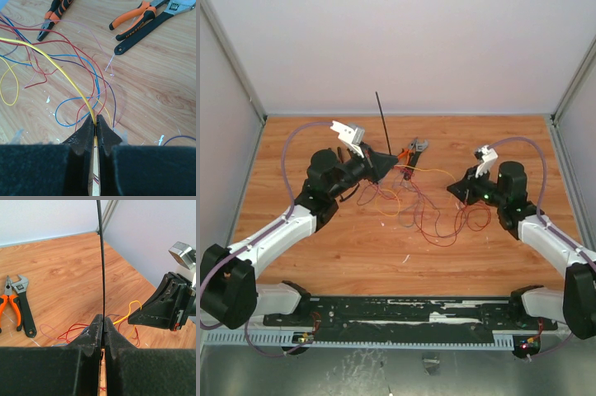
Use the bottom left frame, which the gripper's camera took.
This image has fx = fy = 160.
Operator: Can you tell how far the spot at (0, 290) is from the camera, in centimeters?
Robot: Somewhere near 41.8 centimeters.
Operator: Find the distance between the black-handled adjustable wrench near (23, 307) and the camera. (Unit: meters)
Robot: 0.404 meters.
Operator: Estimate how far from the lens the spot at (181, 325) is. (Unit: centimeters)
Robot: It's roughly 29.6 centimeters from the lens.
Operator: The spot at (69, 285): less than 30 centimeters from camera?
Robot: No
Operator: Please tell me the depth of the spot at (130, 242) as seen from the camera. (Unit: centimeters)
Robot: Around 78.9 centimeters.
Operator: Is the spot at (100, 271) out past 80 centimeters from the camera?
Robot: No
